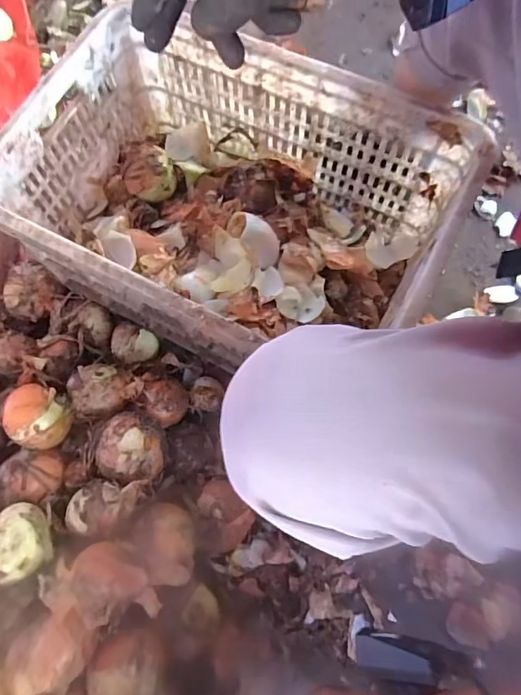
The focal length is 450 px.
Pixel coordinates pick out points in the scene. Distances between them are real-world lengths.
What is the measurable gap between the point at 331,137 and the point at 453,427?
51.0 cm

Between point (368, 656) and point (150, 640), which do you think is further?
point (150, 640)

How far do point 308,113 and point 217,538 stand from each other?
22.56 inches

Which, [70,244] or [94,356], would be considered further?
[94,356]

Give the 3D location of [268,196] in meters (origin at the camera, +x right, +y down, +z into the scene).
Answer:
(0.011, -0.213, 0.641)

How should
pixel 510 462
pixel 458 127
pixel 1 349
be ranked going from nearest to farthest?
1. pixel 510 462
2. pixel 458 127
3. pixel 1 349

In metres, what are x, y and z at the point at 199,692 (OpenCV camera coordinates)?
(-0.067, 0.381, 0.492)

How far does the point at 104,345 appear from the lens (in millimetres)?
682

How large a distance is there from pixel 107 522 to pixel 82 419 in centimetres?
14.4

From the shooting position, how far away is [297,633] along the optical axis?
0.584 metres

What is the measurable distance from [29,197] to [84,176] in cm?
9.9

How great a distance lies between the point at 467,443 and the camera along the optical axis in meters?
0.225

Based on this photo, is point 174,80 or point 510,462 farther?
point 174,80

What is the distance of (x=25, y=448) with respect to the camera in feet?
1.828

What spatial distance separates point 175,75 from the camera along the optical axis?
649 millimetres

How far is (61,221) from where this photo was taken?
2.167 feet

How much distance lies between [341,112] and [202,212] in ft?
0.704

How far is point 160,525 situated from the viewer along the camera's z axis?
1.686ft

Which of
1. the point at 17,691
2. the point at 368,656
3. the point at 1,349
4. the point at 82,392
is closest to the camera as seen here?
the point at 368,656

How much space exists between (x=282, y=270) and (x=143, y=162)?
244 millimetres

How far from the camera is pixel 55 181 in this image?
0.618 m

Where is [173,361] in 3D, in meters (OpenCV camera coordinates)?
(-0.128, 0.021, 0.656)

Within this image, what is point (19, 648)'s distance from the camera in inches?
17.60
